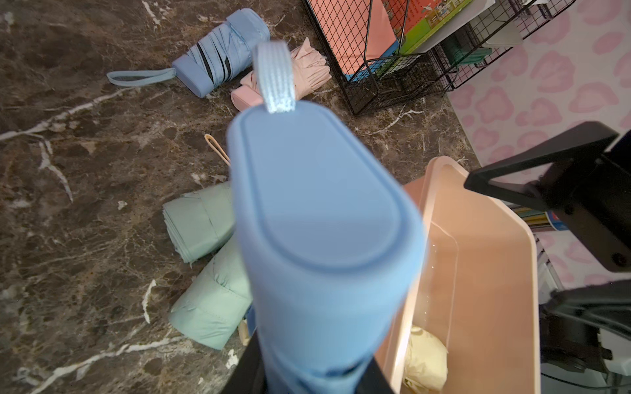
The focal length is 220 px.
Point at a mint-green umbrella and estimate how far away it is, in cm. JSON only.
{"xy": [198, 215], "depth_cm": 25.5}
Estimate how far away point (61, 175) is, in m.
0.242
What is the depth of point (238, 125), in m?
0.074
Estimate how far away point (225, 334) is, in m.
0.236
